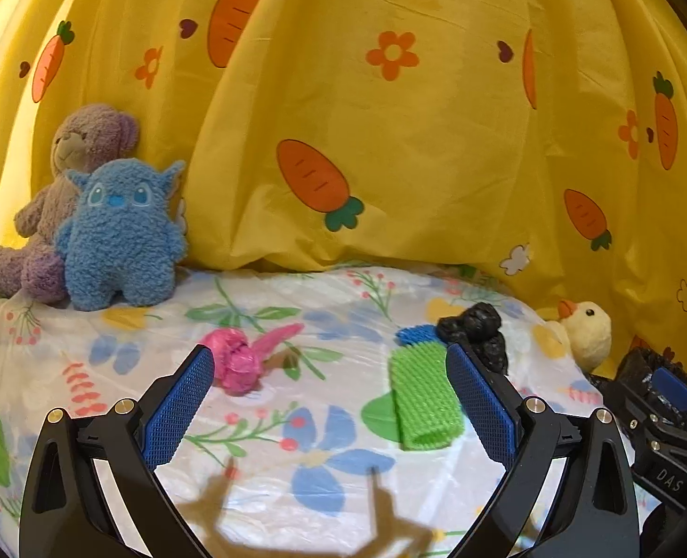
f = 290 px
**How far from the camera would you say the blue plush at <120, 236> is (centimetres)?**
Around 27 cm.

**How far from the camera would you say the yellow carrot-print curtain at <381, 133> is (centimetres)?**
Around 36 cm.

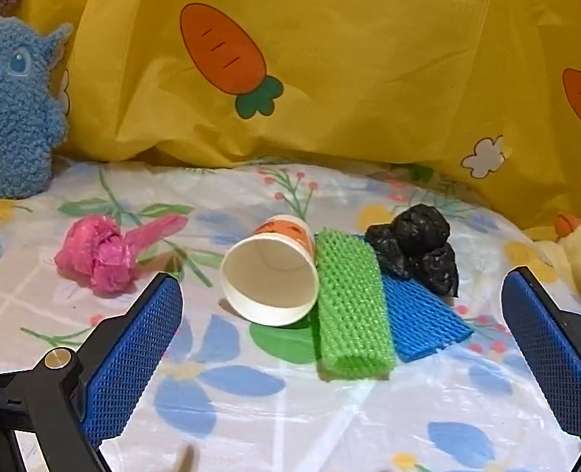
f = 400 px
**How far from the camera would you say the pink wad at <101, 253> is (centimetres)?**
Around 27 cm.

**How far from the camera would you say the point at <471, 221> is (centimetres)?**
Around 47 cm.

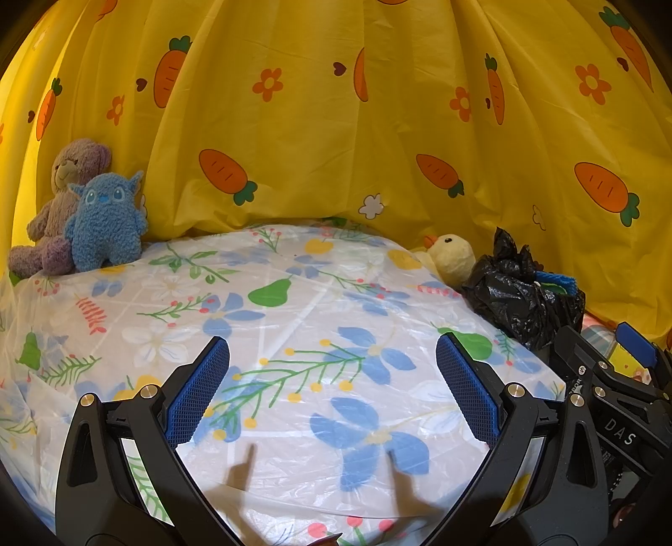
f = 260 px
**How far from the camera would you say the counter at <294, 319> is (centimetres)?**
Around 32 cm.

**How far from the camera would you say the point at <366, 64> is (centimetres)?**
Around 48 cm.

